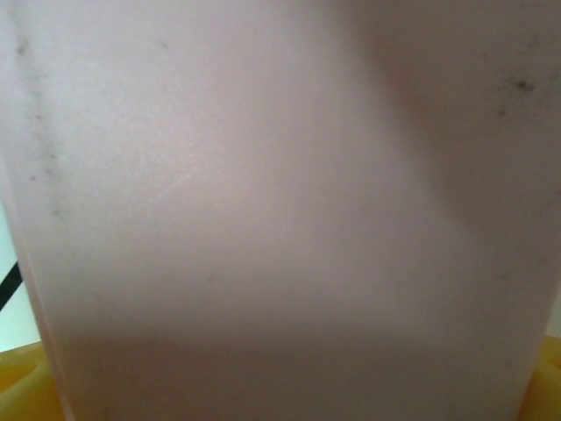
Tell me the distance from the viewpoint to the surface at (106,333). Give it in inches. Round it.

3

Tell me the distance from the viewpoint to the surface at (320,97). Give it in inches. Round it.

2

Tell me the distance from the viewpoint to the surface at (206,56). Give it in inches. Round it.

2

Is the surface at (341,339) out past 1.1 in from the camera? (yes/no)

Yes.

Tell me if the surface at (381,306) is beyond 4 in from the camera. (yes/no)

No.

